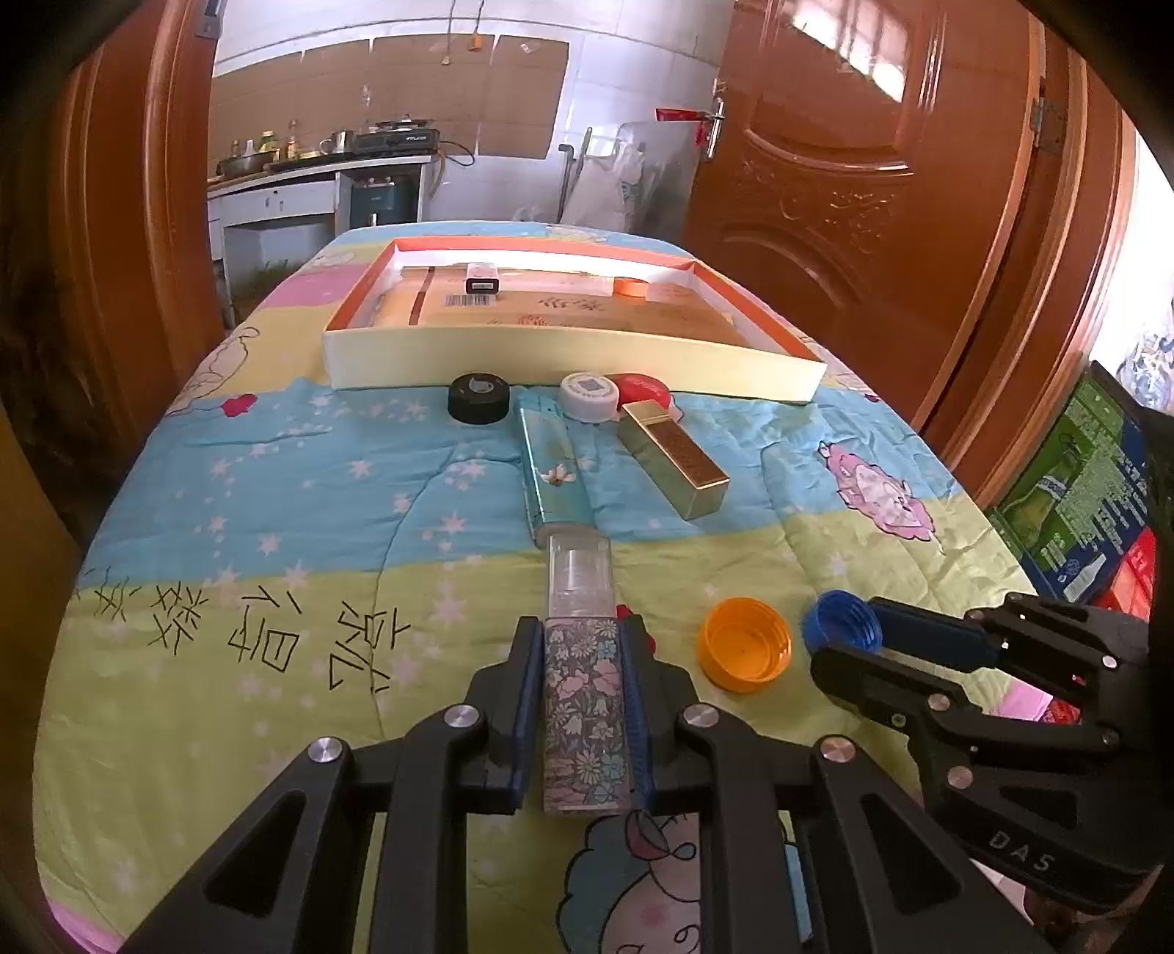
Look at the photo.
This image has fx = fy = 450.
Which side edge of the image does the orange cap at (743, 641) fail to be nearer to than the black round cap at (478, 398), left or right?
Left
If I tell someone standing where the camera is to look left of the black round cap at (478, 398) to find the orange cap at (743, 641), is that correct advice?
No
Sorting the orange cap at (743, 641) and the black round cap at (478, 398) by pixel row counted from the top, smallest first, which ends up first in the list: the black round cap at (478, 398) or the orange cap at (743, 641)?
The black round cap
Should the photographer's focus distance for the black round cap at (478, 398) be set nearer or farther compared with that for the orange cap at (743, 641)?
Farther
